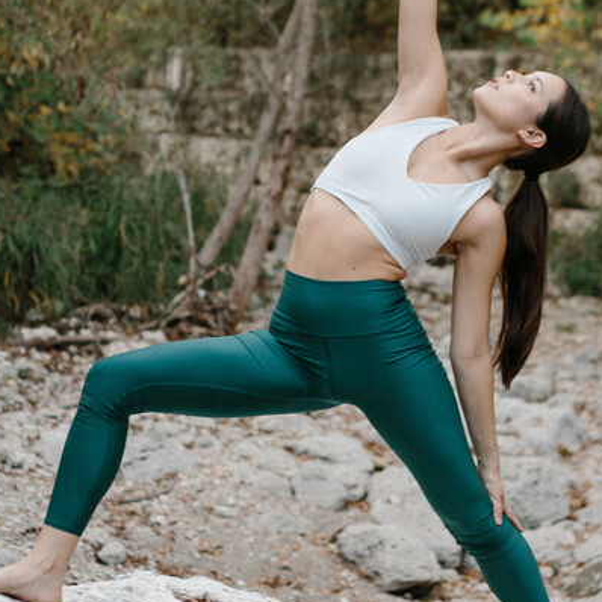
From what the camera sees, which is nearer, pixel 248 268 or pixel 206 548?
pixel 206 548

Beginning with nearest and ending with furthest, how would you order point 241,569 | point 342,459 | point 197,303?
1. point 241,569
2. point 342,459
3. point 197,303

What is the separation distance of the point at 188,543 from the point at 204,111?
5.63 metres

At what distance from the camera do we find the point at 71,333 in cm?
605

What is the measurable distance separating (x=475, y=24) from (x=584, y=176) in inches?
60.1

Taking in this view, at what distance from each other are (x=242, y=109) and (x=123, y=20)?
2488 millimetres

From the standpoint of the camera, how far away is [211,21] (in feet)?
27.1

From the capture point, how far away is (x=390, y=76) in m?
9.05

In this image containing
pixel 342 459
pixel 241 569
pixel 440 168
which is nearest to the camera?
pixel 440 168

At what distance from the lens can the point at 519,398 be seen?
6.21 meters

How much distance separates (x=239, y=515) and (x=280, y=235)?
13.3ft

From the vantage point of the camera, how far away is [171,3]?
786cm

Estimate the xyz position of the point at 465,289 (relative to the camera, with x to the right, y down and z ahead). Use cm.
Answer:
(35, -2, 256)

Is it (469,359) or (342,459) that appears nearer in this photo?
(469,359)

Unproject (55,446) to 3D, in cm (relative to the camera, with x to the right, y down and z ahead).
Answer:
(-95, 56, 486)

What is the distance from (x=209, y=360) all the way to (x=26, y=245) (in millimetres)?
3772

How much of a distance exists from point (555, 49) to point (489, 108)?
6.12 metres

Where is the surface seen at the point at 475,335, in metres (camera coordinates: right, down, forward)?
(0.37, 0.07, 2.55)

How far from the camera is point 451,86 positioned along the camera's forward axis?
8902 mm

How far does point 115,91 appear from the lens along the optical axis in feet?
23.4

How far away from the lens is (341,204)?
2.53 m

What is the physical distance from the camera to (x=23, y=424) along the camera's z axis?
5042 millimetres
